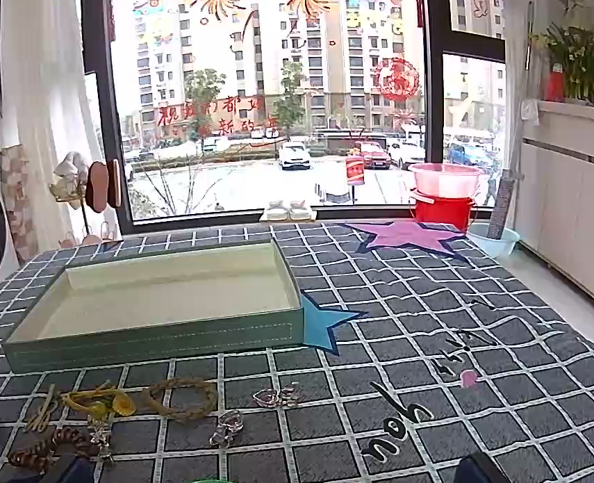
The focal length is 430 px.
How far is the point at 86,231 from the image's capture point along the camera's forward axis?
2.017m

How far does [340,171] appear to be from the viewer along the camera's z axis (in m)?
2.332

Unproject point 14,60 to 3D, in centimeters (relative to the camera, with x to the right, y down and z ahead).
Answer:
(-145.1, -107.3, 179.0)

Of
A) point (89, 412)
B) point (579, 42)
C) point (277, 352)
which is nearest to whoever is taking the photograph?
point (89, 412)

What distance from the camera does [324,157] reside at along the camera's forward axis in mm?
2306

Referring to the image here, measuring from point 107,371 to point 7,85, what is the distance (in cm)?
226.6

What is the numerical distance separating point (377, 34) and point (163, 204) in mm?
1508

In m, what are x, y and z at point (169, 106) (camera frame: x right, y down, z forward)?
(-0.662, -0.753, 2.168)

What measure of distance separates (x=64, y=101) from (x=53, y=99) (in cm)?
6.7

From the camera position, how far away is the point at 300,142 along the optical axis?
2280 millimetres

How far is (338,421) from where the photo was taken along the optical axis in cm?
27.5

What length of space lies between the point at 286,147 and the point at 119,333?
6.666 feet

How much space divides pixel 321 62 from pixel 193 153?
0.841 m

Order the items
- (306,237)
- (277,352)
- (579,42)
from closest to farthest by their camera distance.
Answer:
(277,352), (306,237), (579,42)

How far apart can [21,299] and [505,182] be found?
2.249m

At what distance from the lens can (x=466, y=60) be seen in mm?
2122

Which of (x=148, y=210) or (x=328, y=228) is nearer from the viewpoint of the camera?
(x=328, y=228)

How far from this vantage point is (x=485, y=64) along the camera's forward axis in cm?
212.7

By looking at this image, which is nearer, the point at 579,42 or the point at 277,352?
the point at 277,352

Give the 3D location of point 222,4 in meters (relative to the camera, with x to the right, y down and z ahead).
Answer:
(-0.362, -1.291, 2.011)

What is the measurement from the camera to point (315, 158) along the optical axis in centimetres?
230.7

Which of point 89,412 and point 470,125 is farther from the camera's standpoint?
point 470,125

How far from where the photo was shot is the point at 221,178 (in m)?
2.313
